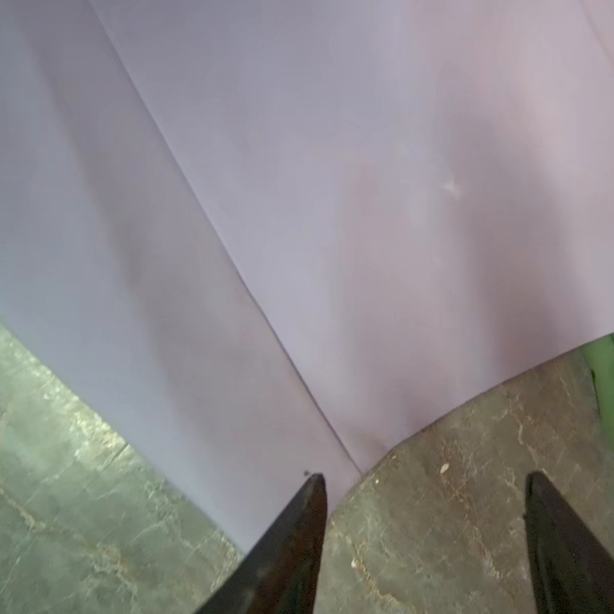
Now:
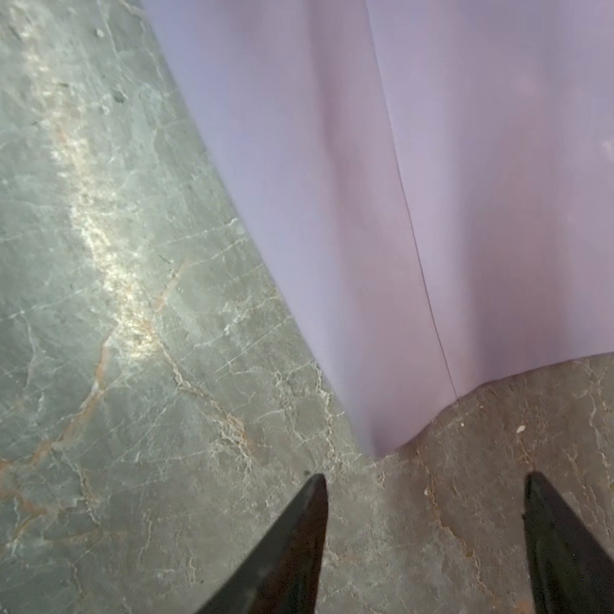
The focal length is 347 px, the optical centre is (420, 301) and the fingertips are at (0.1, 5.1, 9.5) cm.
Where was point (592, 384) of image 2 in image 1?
[511, 402]
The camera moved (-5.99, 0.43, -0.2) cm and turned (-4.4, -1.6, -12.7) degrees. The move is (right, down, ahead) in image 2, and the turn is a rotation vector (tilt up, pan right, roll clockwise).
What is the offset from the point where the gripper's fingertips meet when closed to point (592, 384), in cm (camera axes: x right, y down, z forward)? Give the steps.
Same point in image 1: (511, 402)
Lens distortion: small
Without the rotation = (511, 402) rotated by (4.4, 1.6, 12.7) degrees = (498, 393)
Shift in x = 498 - 592 = -94 px
Pixels from centre = 498 - 420 = 78 px
Depth = (focal length * move right - pixels from centre * move ahead) / shift = (347 * (-5.99) - 78 * (-0.2)) / (-94) = (-2078.53 - (-15.6)) / (-94) = -2062.93 / (-94) = 21.9 cm
Right of the camera: about 10.9 cm
Down from the camera: about 4.9 cm
Offset = (right, down, depth) - fingertips = (10.9, 4.9, 21.9) - (0.1, 5.1, 9.5) = (10.8, -0.2, 12.4) cm
Between the fingers? no
